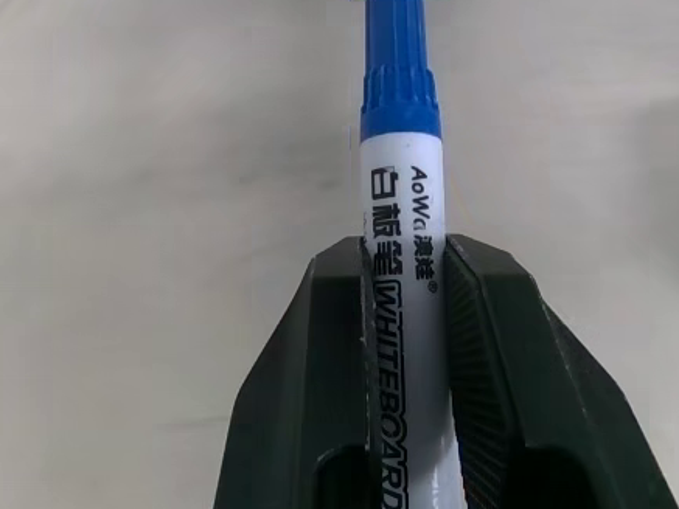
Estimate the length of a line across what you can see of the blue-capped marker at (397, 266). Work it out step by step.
Physical span: about 1.0 cm
Opposite edges: (373, 268), (441, 264)
Apparent span = sqrt((441 - 373)^2 + (268 - 264)^2) = 68 px
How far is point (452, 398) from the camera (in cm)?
8.5
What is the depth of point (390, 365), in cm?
8.7
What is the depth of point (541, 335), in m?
0.068
